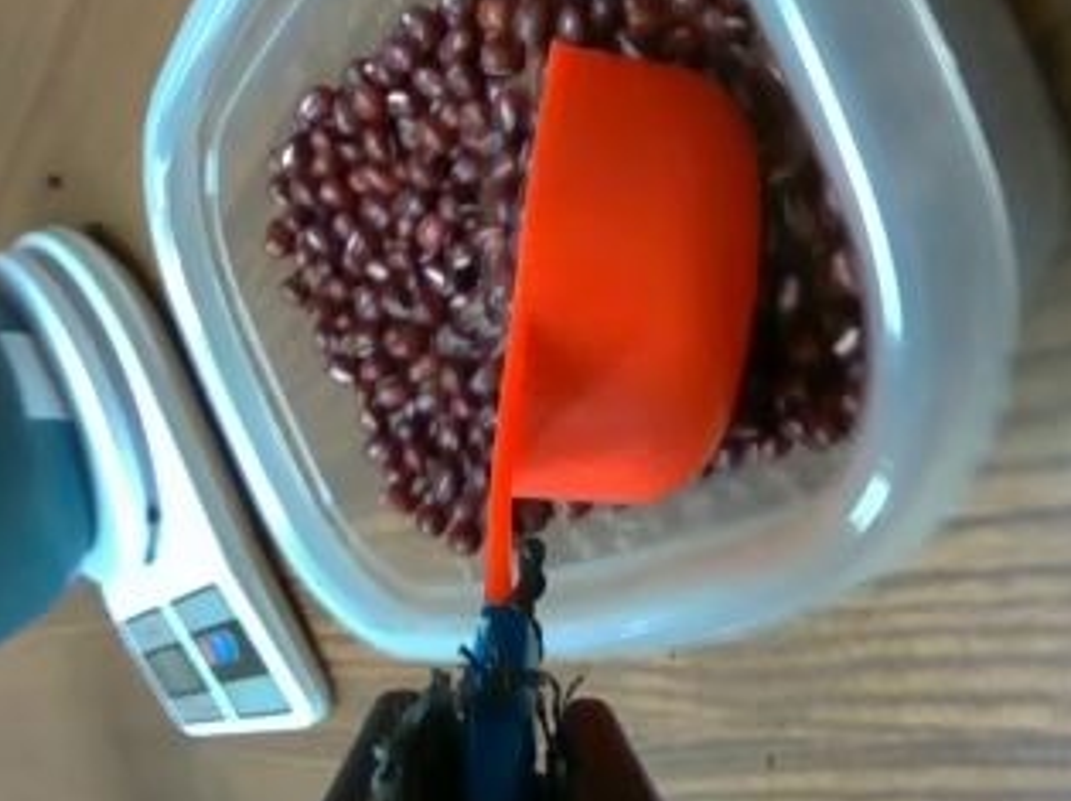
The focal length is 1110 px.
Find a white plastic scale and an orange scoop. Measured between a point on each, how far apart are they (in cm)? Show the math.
White plastic scale: pixel (209, 628), depth ≈ 42.5 cm
Orange scoop: pixel (642, 185), depth ≈ 13.8 cm
Offset in the image plane ≈ 18.7 cm
Depth offset = 42.5 - 13.8 = 28.7 cm
Total distance = √(offset in the image plane² + depth offset²) = √(18.7² + 28.7²) = 34.3 cm
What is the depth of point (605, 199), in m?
0.137
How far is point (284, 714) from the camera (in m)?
0.408
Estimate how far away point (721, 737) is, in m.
0.252
